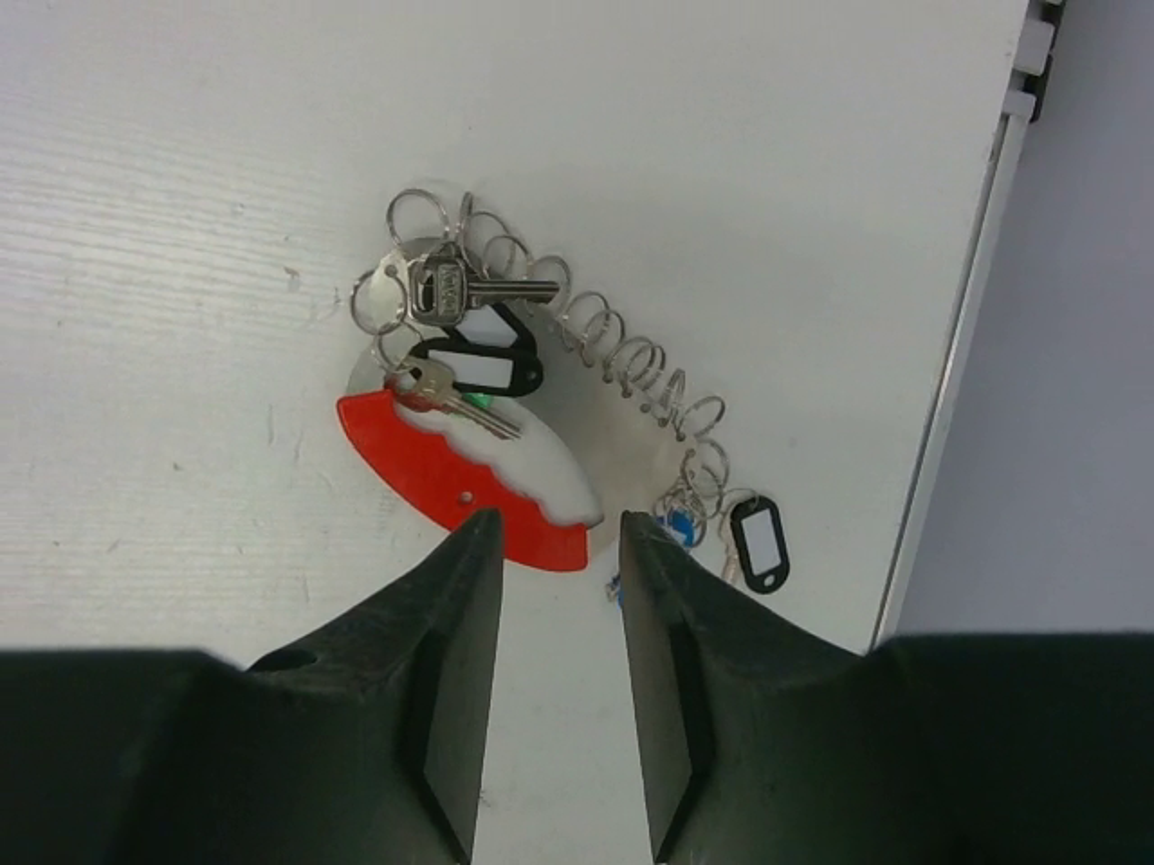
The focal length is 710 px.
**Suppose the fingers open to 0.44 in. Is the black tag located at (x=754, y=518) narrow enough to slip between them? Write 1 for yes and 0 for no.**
0

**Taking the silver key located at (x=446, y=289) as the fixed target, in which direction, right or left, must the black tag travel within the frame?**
left

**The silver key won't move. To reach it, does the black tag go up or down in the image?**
up

